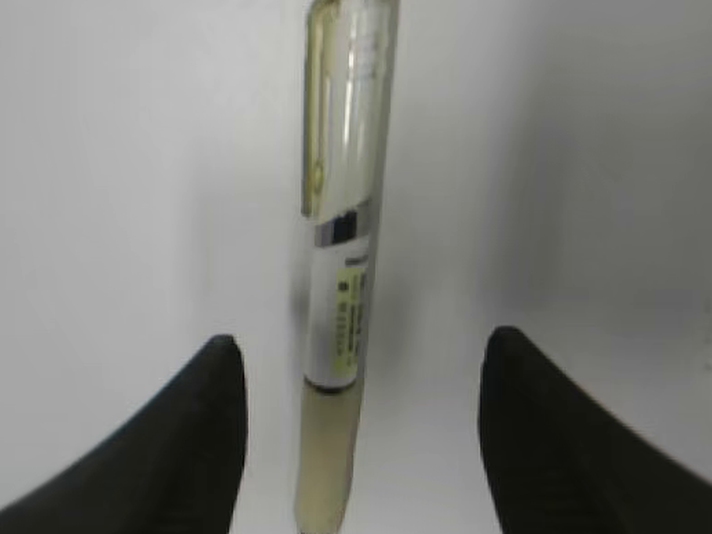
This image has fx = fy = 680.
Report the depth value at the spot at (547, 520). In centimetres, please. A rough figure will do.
roughly 9 centimetres

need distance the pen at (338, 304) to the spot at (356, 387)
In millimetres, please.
roughly 20 millimetres

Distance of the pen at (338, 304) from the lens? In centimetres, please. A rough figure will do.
roughly 14 centimetres

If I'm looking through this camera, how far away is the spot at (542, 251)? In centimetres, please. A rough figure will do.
roughly 14 centimetres

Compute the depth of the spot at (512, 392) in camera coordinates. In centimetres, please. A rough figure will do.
roughly 10 centimetres

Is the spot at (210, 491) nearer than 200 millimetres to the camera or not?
yes

